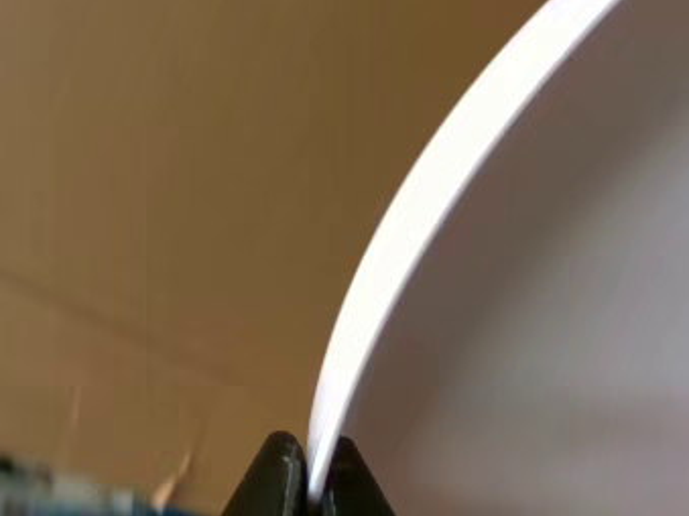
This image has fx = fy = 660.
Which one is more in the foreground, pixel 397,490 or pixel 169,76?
Pixel 397,490 is nearer.

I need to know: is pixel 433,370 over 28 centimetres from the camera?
No.

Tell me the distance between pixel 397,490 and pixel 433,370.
roughly 2.5 centimetres

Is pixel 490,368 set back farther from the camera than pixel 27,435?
No.

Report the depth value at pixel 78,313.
52.0 centimetres.

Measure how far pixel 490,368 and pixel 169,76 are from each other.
41.7 centimetres

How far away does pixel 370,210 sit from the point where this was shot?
The camera is 59.0 centimetres from pixel 370,210.

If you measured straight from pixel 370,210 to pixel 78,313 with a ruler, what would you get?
My estimate is 26.2 centimetres.

